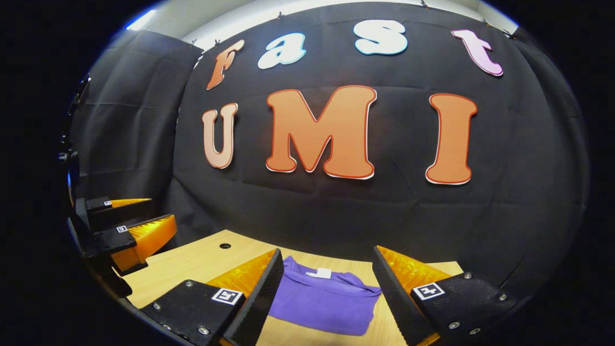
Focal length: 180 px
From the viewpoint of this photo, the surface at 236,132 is 683 mm away.
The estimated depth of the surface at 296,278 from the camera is 486 mm.
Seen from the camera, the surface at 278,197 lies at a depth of 660 mm.
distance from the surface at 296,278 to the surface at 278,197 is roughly 336 mm
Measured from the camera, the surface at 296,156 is 583 mm away.
